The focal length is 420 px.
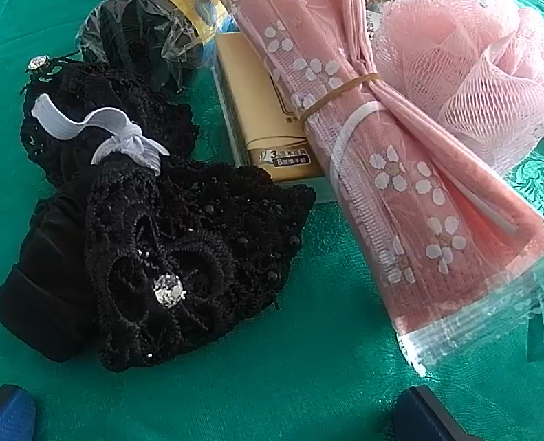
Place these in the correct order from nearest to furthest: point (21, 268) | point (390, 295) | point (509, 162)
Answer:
point (21, 268)
point (390, 295)
point (509, 162)

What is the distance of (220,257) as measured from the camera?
0.110 m

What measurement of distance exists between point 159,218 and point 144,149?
0.024 m

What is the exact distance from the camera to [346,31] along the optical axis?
128mm

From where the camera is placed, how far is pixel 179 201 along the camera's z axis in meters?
0.115

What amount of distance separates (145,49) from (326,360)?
141 mm

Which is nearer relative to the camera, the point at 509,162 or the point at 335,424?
the point at 335,424

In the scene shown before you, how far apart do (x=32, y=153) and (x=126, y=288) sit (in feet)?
0.232

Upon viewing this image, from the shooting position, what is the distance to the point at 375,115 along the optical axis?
0.118 m

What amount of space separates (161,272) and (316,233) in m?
0.065

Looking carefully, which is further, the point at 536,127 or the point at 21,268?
the point at 536,127

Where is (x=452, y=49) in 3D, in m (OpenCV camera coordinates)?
(0.065, -0.061, 0.132)

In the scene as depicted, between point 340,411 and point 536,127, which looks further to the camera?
point 536,127

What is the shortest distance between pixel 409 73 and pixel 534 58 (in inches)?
2.03

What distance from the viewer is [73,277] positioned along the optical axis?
96 mm

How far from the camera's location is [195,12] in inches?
6.38

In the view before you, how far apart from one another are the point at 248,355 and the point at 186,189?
0.166 feet

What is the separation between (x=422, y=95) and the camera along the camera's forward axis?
14.2 cm

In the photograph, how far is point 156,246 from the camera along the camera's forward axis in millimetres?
103

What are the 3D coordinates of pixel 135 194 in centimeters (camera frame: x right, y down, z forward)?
(-3.5, -0.7, 10.7)

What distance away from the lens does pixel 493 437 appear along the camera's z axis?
10.5 centimetres

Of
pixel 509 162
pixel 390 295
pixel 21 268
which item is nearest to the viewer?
pixel 21 268

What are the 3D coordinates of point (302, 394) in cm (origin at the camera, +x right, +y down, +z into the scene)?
(0.9, 4.7, 10.9)
